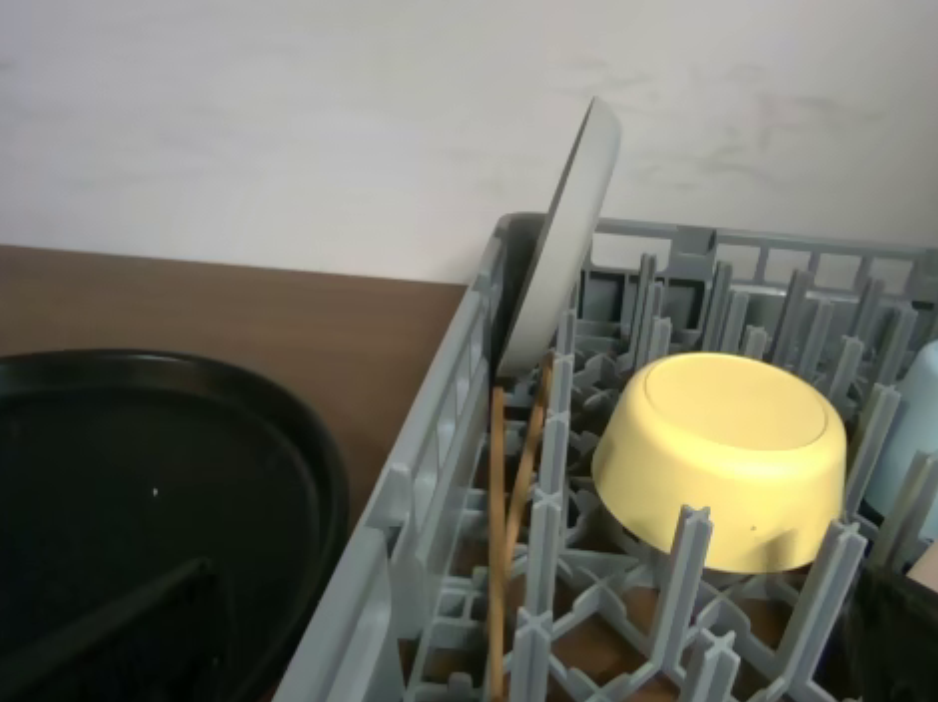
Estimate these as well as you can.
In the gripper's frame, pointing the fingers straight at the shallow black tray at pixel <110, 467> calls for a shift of 246 mm left and 139 mm down.
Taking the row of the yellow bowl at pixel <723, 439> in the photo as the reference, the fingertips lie below it.
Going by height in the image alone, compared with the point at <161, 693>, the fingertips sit higher.
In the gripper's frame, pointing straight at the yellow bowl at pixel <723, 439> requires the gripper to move down.
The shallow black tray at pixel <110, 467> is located 367 mm from the end effector's fingertips.
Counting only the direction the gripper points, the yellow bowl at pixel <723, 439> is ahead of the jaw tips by 155 mm.
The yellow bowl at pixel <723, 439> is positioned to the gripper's right.
